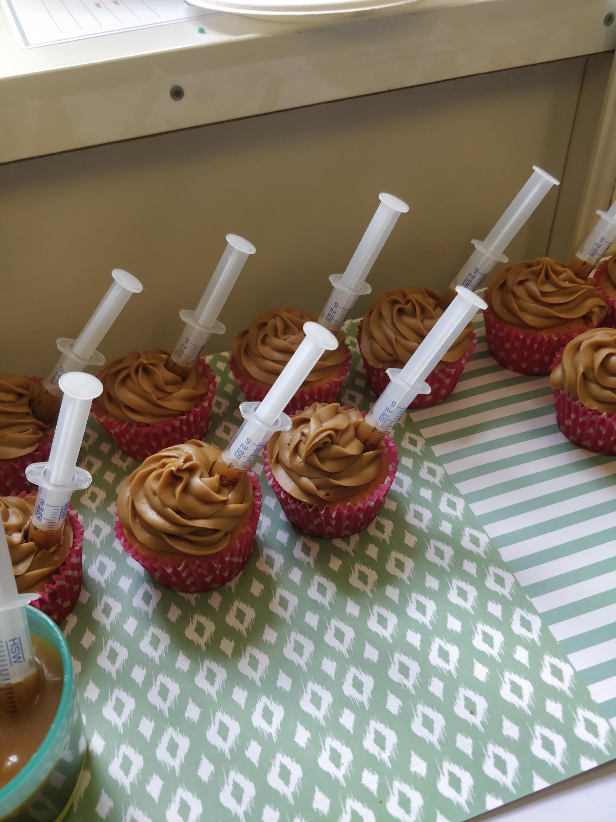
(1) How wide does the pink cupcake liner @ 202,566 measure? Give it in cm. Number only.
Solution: 5.5
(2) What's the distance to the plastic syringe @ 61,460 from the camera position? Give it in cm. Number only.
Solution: 47.4
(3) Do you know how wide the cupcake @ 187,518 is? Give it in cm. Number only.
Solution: 6.6
